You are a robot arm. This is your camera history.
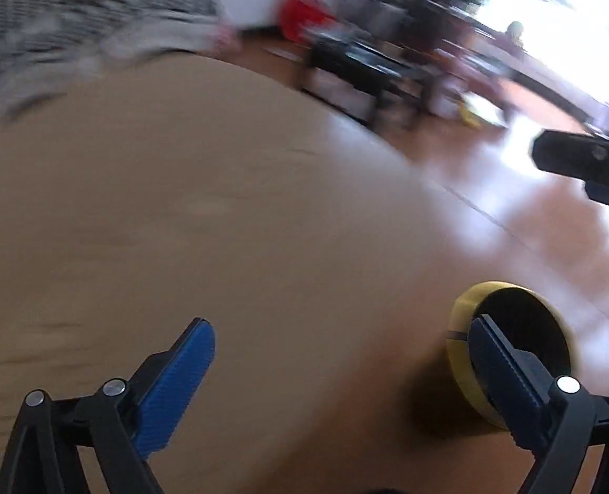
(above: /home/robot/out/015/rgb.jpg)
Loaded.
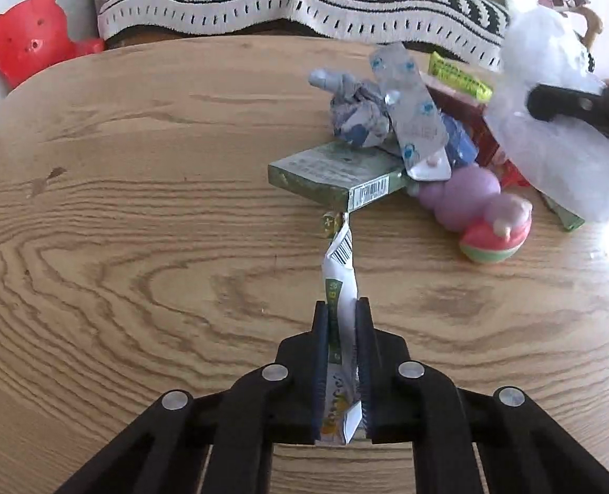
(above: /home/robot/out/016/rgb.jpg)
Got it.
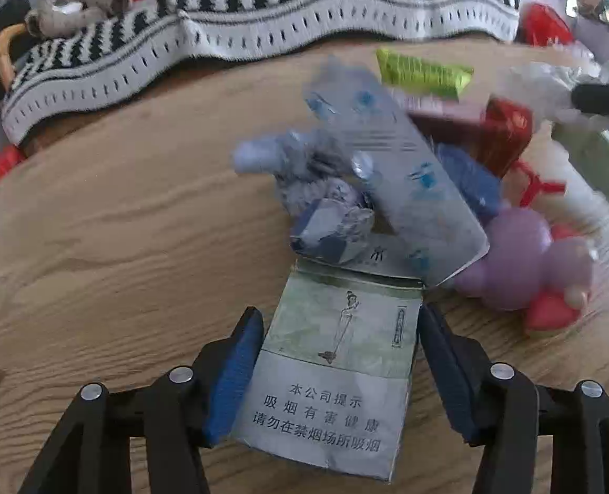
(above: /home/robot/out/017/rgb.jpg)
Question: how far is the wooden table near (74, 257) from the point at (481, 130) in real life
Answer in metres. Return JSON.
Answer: {"result_m": 0.26}

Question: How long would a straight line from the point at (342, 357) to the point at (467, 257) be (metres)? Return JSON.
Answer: {"result_m": 0.06}

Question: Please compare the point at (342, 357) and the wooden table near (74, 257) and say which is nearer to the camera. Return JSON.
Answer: {"result": "point at (342, 357)"}

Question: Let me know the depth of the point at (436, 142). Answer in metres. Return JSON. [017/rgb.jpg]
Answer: {"result_m": 0.15}

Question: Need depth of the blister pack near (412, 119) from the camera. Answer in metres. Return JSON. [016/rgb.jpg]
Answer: {"result_m": 0.17}

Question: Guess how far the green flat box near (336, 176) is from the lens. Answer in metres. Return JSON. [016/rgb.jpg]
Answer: {"result_m": 0.16}

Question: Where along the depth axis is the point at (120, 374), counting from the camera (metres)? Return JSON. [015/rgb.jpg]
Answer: {"result_m": 0.15}

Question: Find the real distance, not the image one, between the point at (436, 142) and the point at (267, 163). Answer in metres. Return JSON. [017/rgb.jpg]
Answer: {"result_m": 0.09}

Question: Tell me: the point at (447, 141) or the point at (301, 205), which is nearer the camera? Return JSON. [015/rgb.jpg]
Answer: {"result": "point at (301, 205)"}

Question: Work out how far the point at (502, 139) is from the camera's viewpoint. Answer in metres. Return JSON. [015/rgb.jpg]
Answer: {"result_m": 1.33}

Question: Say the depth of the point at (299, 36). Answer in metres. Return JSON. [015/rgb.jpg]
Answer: {"result_m": 1.80}

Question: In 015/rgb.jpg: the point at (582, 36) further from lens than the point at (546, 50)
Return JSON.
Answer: {"result": false}

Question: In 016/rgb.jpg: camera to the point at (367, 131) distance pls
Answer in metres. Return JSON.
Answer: {"result_m": 0.19}

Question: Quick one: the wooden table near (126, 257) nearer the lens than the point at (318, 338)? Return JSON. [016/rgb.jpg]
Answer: {"result": false}

